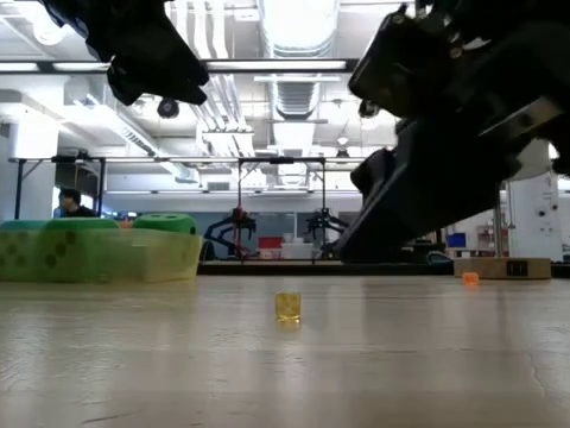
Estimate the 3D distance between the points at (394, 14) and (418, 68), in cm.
3.0
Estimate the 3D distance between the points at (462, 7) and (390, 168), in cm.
9.0
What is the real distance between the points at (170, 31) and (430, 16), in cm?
20.2
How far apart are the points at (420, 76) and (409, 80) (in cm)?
0.8
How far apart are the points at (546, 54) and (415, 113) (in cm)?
10.8
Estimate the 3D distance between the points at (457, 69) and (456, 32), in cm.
1.9
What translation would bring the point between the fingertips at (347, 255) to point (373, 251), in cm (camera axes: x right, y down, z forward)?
1.2, -0.3, -0.7
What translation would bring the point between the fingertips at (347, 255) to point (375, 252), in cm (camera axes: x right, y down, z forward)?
1.4, -0.2, -0.7
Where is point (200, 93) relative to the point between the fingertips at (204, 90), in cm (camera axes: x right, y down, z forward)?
-0.8, -0.3, 1.7
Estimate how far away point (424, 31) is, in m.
0.195
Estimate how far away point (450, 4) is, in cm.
19.9
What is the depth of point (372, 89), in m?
0.245
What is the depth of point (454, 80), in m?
0.212
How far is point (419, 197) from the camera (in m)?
0.205
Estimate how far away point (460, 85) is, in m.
0.207
